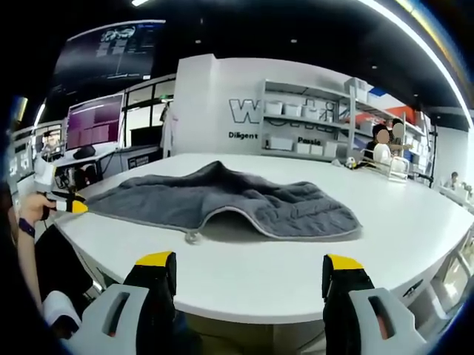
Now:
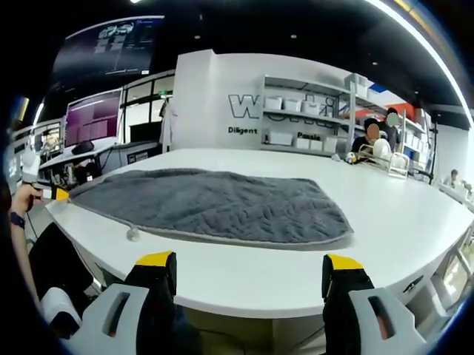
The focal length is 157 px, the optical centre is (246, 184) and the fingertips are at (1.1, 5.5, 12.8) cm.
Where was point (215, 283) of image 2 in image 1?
[216, 289]
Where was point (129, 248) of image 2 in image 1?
[134, 251]
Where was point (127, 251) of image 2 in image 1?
[130, 254]
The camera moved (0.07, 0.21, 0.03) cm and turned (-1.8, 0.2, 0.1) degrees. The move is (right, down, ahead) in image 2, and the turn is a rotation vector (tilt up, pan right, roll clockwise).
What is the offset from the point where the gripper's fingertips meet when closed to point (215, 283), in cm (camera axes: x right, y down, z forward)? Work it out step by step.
In image 1: (216, 289)
Lens distortion: too large to triangulate
Estimated depth ≈ 14.0 cm
Right of the camera ≈ -3.2 cm
Down from the camera ≈ 10.5 cm
From the fingertips = (right, down, depth) - fingertips = (-3.2, 10.5, 14.0) - (1.1, 5.5, 12.8) = (-4.3, 5.0, 1.2) cm
Is that point where the fingertips would close? no
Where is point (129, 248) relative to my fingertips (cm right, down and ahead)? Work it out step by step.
In image 1: (134, 251)
Lens distortion: too large to triangulate
Estimated depth ≈ 16.1 cm
Right of the camera ≈ -16.2 cm
Down from the camera ≈ 9.0 cm
From the fingertips = (right, down, depth) - fingertips = (-16.2, 9.0, 16.1) - (1.1, 5.5, 12.8) = (-17.3, 3.5, 3.3) cm
Is that point where the fingertips would close? no
